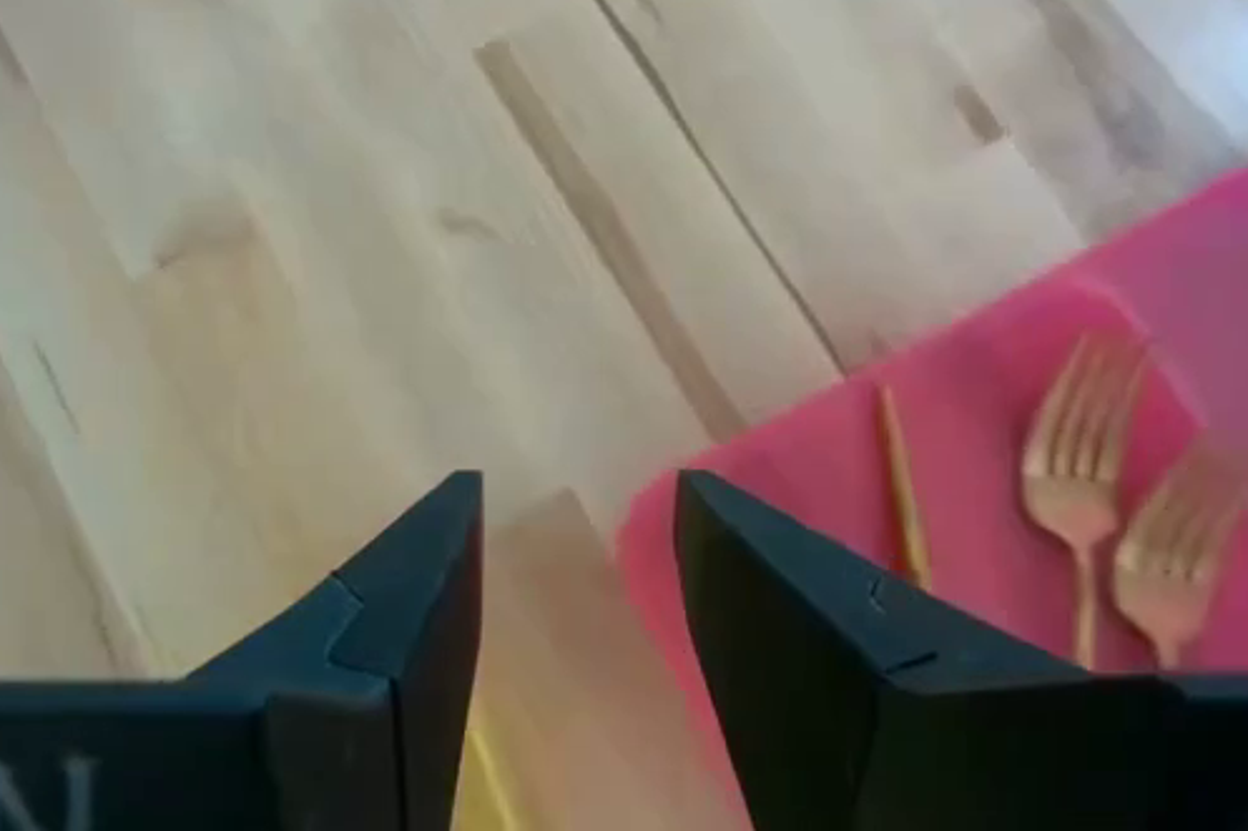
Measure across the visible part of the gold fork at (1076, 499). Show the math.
Real size ≈ 2.7 cm
Endpoints: (1023, 492), (1117, 506)
Size in pixels = √((1117 - 1023)² + (506 - 492)²) = 95 px
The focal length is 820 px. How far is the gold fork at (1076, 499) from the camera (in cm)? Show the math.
Depth = focal length × real size / size in pixels = 820 × 2.7 / 95 = 23.3 cm
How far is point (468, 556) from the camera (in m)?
0.08
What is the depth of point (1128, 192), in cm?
25.2
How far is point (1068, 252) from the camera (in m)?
0.25
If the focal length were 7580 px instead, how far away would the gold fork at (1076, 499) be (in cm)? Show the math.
Depth = focal length × real size / size in pixels = 7580 × 2.7 / 95 = 215.4 cm
